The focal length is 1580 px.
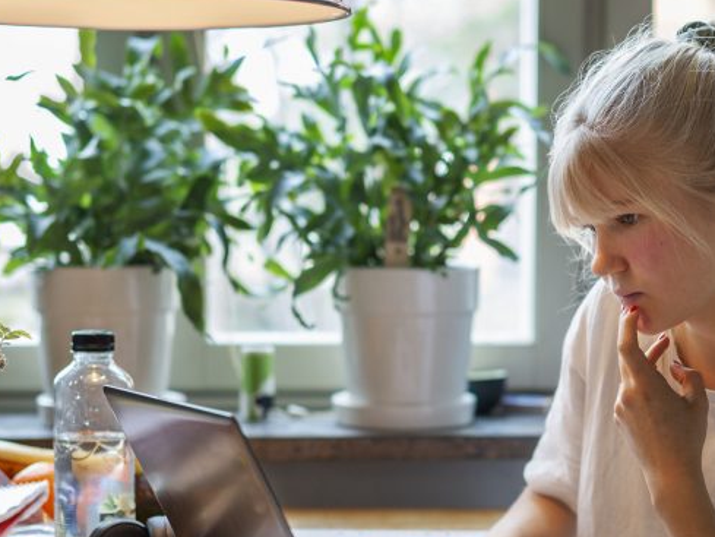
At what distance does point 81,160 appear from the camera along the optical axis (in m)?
2.41

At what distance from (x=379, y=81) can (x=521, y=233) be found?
47cm

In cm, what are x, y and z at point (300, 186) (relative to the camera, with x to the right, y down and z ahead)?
(-9, -13, 246)

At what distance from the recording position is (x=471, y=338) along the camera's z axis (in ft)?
8.60

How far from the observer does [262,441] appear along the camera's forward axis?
2.37 meters

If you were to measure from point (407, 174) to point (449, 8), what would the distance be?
0.43 m

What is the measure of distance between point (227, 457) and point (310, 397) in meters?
1.48

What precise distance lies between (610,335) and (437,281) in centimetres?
63

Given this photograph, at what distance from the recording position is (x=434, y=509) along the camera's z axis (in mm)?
2231

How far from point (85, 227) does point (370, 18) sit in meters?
0.62

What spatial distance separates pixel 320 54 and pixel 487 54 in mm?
283

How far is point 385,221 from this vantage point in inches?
95.5

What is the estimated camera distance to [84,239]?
2.45 meters

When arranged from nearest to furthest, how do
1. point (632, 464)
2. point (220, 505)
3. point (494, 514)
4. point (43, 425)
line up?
point (220, 505) < point (632, 464) < point (494, 514) < point (43, 425)

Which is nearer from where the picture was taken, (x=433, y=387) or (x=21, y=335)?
(x=21, y=335)

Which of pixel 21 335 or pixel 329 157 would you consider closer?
pixel 21 335

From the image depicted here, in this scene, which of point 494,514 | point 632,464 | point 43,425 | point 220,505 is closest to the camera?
point 220,505

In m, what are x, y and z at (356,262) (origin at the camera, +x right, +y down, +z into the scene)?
(0.00, -0.01, 2.46)

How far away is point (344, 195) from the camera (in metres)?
2.45

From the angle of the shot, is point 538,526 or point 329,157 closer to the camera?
point 538,526

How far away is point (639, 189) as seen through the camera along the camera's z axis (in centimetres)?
155

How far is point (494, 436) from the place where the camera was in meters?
2.38

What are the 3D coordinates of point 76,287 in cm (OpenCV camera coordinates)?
(-42, 3, 239)
